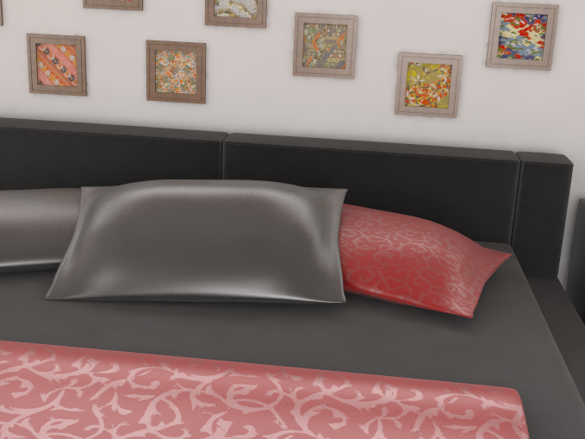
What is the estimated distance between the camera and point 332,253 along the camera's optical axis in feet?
6.27

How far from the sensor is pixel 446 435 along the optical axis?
1308 mm

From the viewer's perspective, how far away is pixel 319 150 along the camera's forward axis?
2.36 m

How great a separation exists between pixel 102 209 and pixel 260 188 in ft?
1.34

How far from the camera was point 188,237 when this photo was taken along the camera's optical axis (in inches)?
72.9

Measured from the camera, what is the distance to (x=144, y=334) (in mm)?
1683

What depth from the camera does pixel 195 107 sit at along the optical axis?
2556 mm

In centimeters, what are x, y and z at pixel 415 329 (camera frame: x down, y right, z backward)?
(25, 28, -176)

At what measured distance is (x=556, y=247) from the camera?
2.36 meters

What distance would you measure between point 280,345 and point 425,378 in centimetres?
32

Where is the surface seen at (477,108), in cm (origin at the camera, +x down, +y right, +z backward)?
(-36, 60, -245)

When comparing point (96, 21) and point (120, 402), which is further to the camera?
point (96, 21)

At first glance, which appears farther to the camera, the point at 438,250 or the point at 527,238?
the point at 527,238

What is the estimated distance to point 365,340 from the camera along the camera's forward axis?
170cm

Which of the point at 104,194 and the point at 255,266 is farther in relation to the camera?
the point at 104,194

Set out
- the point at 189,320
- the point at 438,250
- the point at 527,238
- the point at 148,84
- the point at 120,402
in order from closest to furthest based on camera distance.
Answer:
the point at 120,402 < the point at 189,320 < the point at 438,250 < the point at 527,238 < the point at 148,84

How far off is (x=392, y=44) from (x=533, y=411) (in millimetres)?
1340

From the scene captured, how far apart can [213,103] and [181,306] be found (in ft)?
3.05

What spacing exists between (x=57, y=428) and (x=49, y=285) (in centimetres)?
68

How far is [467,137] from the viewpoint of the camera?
2478 millimetres

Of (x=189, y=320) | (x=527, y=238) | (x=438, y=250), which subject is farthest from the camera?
(x=527, y=238)

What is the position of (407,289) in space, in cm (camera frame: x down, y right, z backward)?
(17, 27, -183)

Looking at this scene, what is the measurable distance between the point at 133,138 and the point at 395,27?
0.90 m
